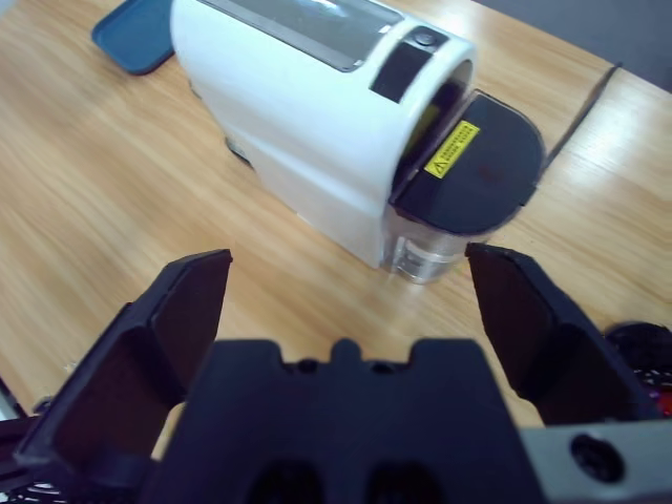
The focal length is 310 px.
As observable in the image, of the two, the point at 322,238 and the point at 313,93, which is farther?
the point at 322,238

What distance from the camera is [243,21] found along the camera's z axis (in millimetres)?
189

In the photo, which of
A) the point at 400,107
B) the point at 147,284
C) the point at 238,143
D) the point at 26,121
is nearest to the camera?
the point at 400,107

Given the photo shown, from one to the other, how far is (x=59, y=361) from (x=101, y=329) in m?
0.063

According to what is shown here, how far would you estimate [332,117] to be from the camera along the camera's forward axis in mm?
181

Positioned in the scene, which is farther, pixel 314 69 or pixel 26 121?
pixel 26 121

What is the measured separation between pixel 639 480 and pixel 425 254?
216 mm

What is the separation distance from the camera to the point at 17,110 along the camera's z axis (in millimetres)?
488

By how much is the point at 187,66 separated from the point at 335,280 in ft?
0.785

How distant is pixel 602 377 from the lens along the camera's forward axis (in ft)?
0.213

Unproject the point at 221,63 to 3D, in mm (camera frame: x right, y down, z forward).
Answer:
(-83, -136, 208)

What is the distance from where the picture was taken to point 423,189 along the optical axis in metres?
0.201

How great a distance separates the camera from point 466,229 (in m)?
0.192

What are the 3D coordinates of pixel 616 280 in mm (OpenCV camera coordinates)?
(298, 16, 337)

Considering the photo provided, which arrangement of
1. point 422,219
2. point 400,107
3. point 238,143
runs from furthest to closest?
point 238,143 → point 422,219 → point 400,107

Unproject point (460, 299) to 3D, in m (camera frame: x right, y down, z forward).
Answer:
(0.129, 0.037, 0.348)

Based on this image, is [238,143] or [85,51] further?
[85,51]

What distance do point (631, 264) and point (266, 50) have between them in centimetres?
41.6

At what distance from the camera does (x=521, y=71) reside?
0.418 m

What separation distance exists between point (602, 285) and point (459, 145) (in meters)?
0.263

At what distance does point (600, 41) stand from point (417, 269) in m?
1.767

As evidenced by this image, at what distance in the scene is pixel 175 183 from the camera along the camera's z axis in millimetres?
422

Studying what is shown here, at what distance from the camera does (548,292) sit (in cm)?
8.1
